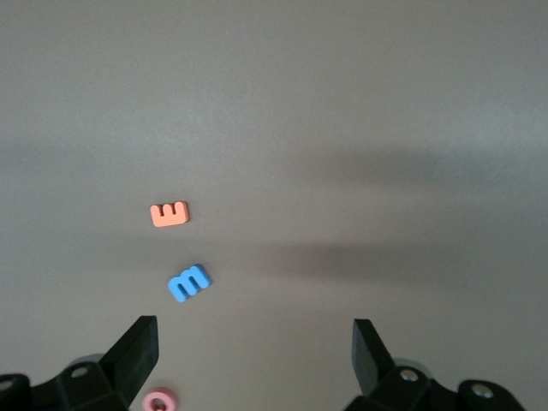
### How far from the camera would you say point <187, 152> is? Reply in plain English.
I'd estimate 300 mm.

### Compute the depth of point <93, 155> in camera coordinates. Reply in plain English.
The depth is 307 mm.

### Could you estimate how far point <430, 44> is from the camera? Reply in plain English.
269 mm, roughly.

